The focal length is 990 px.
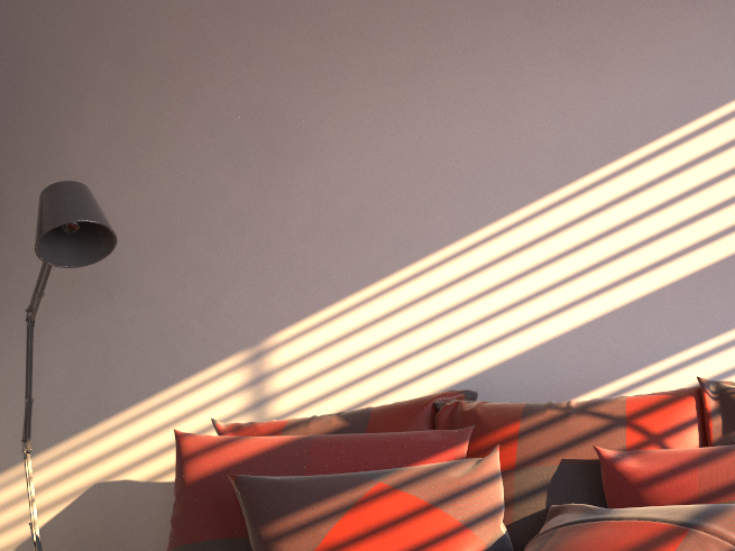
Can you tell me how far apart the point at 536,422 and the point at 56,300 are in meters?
1.72

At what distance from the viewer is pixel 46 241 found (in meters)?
2.57

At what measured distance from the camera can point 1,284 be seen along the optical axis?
3385mm

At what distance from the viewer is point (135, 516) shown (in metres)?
3.14

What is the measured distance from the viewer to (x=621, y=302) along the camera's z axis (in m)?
2.58

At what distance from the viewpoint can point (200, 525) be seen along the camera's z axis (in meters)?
2.26

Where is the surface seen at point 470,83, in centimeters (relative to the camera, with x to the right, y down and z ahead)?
(29, -53, 278)

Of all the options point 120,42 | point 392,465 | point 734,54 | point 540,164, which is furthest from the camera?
point 120,42

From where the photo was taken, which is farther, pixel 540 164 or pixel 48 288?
pixel 48 288

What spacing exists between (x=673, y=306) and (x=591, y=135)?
506mm

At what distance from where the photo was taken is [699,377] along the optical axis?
2.32 meters

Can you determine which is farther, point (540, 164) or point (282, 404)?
point (282, 404)

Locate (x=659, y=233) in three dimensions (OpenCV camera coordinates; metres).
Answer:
(0.76, -0.11, 2.55)

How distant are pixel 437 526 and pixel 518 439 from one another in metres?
0.39

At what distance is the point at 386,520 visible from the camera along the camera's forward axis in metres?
2.03

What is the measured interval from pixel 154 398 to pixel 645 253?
157 centimetres

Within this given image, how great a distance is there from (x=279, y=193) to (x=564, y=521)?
1.46 m

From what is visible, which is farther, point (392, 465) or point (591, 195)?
point (591, 195)

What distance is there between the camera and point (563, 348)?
263cm

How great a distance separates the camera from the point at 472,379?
2.73 meters

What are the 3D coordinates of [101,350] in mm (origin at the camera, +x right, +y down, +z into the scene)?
(-842, 241, 3217)

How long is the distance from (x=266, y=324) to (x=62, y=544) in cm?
103

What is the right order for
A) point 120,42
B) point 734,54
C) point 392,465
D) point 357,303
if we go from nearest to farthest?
1. point 392,465
2. point 734,54
3. point 357,303
4. point 120,42
